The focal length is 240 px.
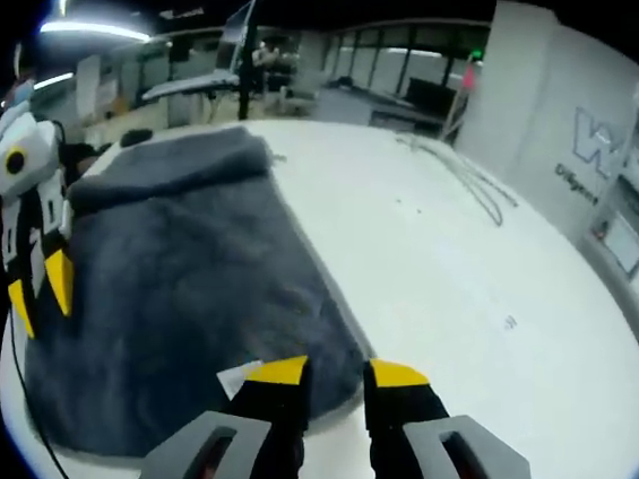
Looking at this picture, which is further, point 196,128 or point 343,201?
point 196,128

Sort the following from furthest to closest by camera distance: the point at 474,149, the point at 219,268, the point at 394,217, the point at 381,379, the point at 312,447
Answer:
the point at 474,149 > the point at 394,217 > the point at 219,268 > the point at 312,447 > the point at 381,379

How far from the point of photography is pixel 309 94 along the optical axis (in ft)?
9.819

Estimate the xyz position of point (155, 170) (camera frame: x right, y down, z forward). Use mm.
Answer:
(-278, -120, 324)

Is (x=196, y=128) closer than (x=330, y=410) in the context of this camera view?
No

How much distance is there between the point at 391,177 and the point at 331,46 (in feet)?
20.025

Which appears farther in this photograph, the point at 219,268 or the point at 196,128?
the point at 196,128

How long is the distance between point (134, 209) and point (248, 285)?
204mm

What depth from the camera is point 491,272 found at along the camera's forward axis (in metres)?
0.250

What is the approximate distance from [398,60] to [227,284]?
15.923ft

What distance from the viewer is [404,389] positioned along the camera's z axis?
0.224 ft

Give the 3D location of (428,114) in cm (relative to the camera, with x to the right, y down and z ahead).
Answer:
(109.2, -129.9, 203.6)

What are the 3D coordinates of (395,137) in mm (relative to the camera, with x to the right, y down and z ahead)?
(245, -340, 711)

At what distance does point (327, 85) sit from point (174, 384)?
2916 millimetres

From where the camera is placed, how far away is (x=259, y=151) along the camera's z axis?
0.303 m

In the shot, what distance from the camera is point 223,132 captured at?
1.568 feet

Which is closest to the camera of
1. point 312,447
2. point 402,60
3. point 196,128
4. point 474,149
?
point 312,447

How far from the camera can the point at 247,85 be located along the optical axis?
0.673 meters

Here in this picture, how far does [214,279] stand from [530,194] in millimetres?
2507

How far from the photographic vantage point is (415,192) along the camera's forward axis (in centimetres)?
38.4

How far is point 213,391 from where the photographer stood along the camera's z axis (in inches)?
4.58

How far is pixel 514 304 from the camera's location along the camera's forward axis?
0.211 meters

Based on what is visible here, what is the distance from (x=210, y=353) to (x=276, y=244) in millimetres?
122
